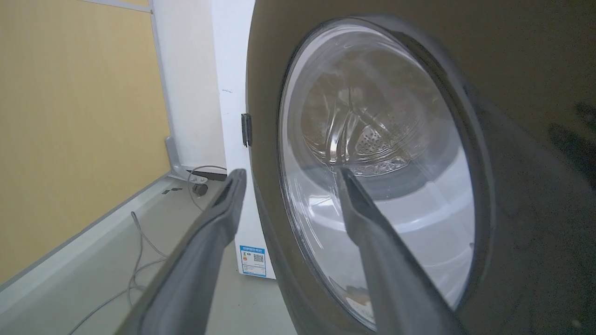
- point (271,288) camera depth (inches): 25.1
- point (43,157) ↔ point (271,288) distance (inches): 28.8
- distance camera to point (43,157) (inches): 23.4
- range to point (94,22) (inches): 26.4
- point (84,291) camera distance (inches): 24.2
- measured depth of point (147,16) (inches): 33.6
